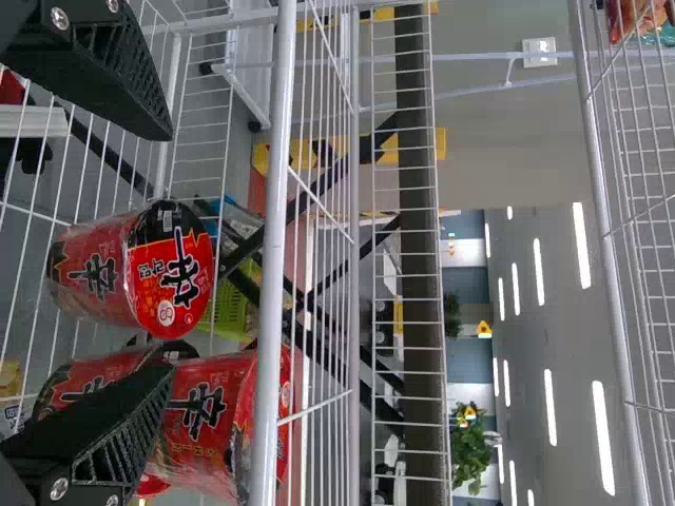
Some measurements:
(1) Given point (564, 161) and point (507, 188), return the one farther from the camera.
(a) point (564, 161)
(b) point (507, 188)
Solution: (b) point (507, 188)
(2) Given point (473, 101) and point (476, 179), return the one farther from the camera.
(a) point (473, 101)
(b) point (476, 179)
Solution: (b) point (476, 179)
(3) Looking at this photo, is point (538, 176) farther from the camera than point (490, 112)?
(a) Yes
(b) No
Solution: (a) Yes
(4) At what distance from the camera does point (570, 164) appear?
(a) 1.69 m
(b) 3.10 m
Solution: (a) 1.69 m
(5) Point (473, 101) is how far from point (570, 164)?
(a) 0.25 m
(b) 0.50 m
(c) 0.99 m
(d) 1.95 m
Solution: (b) 0.50 m
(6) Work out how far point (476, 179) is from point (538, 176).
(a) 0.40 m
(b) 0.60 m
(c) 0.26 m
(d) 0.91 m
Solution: (c) 0.26 m
